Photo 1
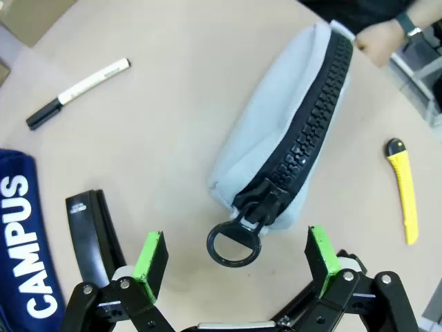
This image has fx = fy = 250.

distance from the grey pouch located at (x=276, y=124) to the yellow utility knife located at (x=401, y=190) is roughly 217 mm
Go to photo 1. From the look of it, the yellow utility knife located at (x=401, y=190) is 267 mm from the camera.
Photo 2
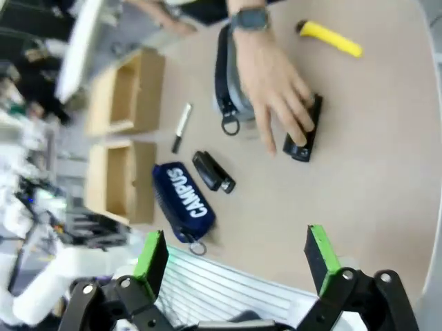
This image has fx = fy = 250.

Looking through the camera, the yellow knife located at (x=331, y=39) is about 386 mm away.
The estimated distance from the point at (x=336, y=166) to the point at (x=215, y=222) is 295 mm.
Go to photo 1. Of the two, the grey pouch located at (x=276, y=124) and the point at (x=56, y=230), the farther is the point at (x=56, y=230).
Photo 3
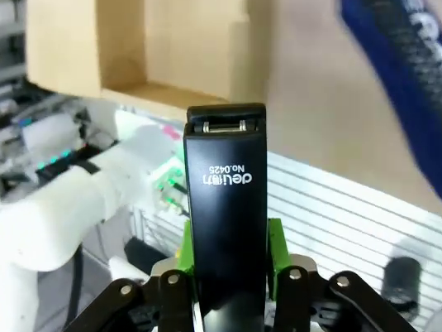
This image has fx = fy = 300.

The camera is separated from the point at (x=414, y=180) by 282 mm.
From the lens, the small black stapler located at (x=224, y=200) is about 114 mm away.
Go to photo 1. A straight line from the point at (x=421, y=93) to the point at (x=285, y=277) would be 1657 mm long.
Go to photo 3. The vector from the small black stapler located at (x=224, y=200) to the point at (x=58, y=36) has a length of 377 mm.
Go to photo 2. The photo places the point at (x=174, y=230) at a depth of 531 mm.
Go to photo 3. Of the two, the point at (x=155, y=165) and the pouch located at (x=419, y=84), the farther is the point at (x=155, y=165).
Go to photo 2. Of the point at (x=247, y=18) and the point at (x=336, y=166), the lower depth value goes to the point at (x=247, y=18).
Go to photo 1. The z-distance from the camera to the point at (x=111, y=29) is 251 mm.
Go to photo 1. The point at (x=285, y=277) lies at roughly 246 mm from the camera.
